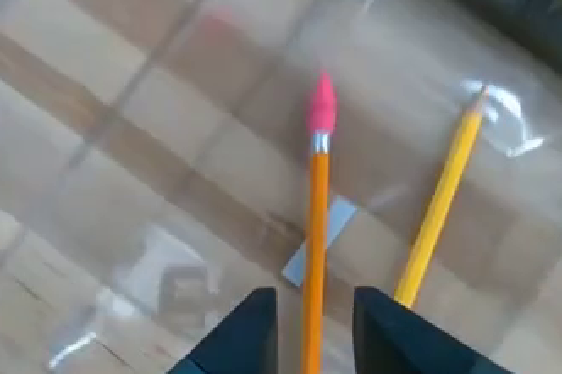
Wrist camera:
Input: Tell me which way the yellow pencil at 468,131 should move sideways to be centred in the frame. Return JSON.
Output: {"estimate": "left"}
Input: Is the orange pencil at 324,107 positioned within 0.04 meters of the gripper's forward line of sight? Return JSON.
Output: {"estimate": true}
